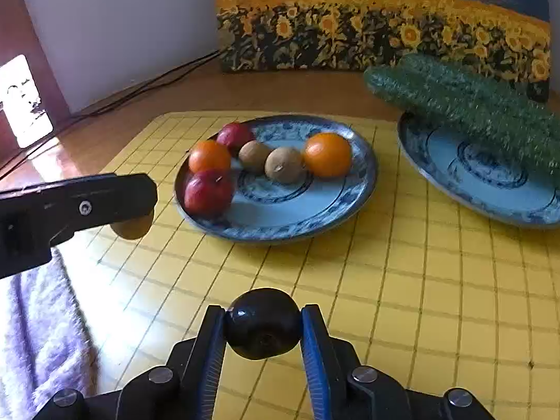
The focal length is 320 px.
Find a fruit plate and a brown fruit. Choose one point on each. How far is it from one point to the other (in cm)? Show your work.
Fruit plate: pixel (268, 212), depth: about 21.4 cm
Brown fruit: pixel (283, 167), depth: about 21.5 cm
Difference in the image plane: about 3.2 cm
Depth difference = 21.5 - 21.4 = 0.1 cm
Total distance = sqrt(difference in the image plane^2 + depth difference^2) = sqrt(3.2^2 + 0.1^2) = 3.2 cm
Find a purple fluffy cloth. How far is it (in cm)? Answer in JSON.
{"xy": [20, 336], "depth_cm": 16.2}
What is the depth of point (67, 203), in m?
0.087
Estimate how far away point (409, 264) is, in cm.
17.3
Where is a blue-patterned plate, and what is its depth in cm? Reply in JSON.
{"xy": [470, 174], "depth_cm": 20.7}
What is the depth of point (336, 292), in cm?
17.0
